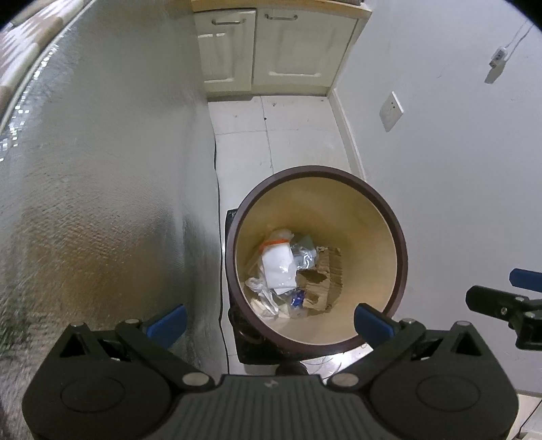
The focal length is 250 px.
[request] The point at column 473, row 220 further away than the point at column 249, row 171?
[reply] No.
[request] Depth of the point at column 216, row 126 from the viewer?
[reply] Approximately 0.904 metres.
[request] Judging by depth only, is the point at column 91, row 95 nearer to the viewer than the point at column 403, row 299?
[reply] Yes.
[request] please estimate depth for the point at column 206, row 283
[reply] Approximately 0.565 metres.
